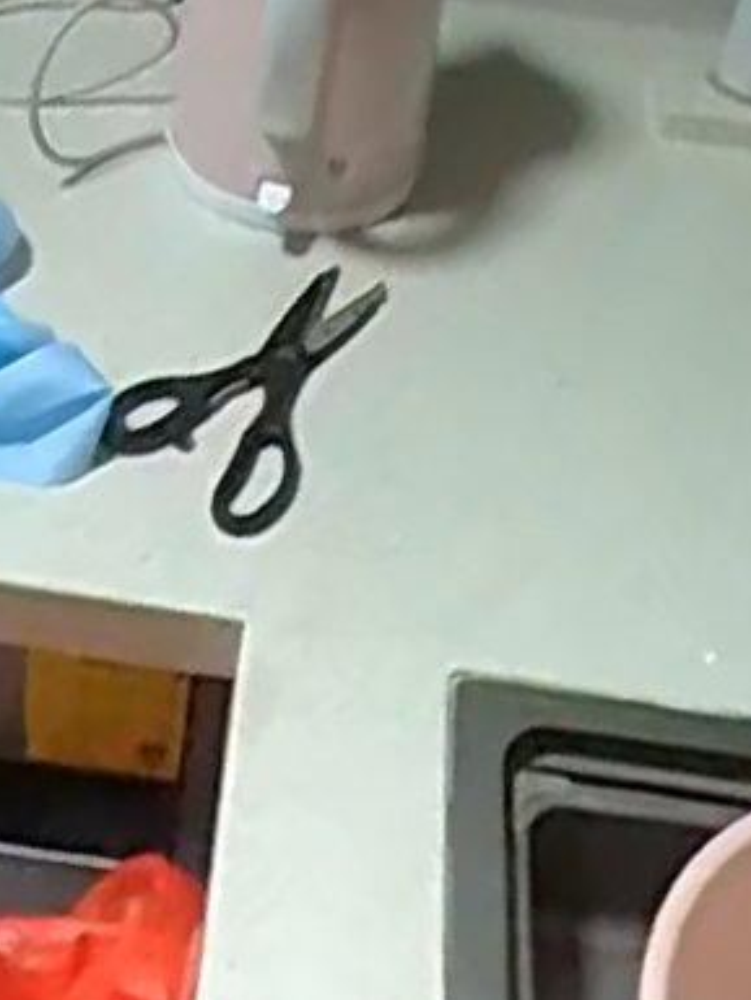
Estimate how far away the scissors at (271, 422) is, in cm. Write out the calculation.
Opposite edges: (337, 267), (216, 527)
Real size across the view ≈ 15.4 cm
Size in the image = sqrt((337 - 216)^2 + (527 - 267)^2) = 287 px
Focal length ≈ 1650 px
Depth = focal length * real size / size in the image = 1650 * 15.4 / 287 = 88.5 cm
